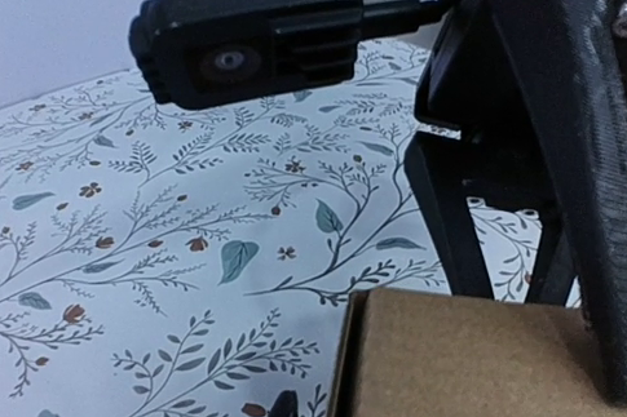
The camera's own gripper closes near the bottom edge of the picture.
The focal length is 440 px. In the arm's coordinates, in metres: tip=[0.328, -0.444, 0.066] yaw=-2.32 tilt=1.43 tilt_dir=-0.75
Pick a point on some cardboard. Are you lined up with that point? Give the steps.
Cardboard: pixel (467, 398)
Spot straight below the gripper: (334, 411)
Gap right in the picture ≈ 0.018 m
Gap up in the picture ≈ -0.018 m (as if seen from straight overhead; perspective puts the point's pixel above the landing spot)
Picture right, in the arm's axes = (cos(yaw), sin(yaw)) = (cos(-2.32), sin(-2.32)) = (-0.681, -0.732)
Picture up, in the arm's axes = (-sin(yaw), cos(yaw)) = (0.732, -0.681)
Move = gap right × picture right + gap up × picture up = 0.018 × (-0.681, -0.732) + (-0.018) × (0.732, -0.681) = (-0.025, -0.001) m
Target = tip + move = (0.328, -0.444) + (-0.025, -0.001) = (0.303, -0.445) m
Distance to move = √((-0.025)² + (-0.001)²) = 0.025 m
Lined up (within 0.02 m)? 0.025 ≥ 0.02, so no
